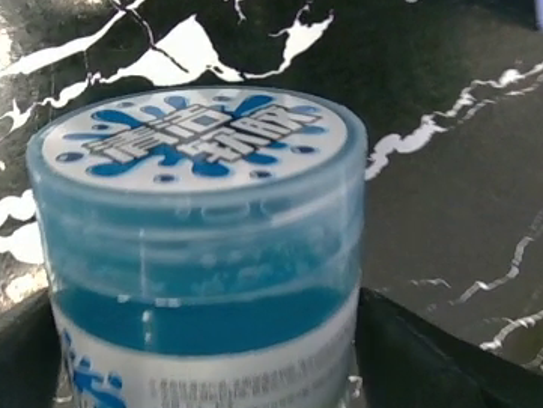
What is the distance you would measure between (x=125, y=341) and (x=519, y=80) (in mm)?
120

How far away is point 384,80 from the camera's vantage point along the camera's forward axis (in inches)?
5.95

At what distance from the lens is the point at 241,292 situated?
0.307 feet

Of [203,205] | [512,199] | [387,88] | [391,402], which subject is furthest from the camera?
[512,199]

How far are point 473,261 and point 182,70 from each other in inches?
4.01

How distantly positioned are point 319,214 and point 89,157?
0.041 m

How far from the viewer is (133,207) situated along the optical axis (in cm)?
8.8

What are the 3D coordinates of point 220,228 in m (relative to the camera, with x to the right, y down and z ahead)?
(-0.008, 0.004, 0.089)

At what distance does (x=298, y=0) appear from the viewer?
139mm

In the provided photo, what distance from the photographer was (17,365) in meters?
0.109

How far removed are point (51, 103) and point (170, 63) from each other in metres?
0.030

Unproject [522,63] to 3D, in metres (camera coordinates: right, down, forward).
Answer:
(0.063, -0.035, 0.156)

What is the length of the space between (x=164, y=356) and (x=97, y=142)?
0.134ft

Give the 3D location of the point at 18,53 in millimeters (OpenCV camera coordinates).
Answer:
(-58, -35, 132)

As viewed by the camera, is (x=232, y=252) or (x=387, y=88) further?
(x=387, y=88)

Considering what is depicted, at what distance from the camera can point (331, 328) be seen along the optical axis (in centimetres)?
10.9

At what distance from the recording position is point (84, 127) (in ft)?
0.376

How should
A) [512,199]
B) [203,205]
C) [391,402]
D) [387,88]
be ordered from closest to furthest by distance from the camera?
[203,205]
[391,402]
[387,88]
[512,199]

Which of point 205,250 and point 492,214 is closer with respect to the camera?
point 205,250

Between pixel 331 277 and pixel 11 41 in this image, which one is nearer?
pixel 331 277

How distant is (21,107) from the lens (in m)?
0.137

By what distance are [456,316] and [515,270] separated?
0.022 metres

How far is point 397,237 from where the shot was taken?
0.171 m
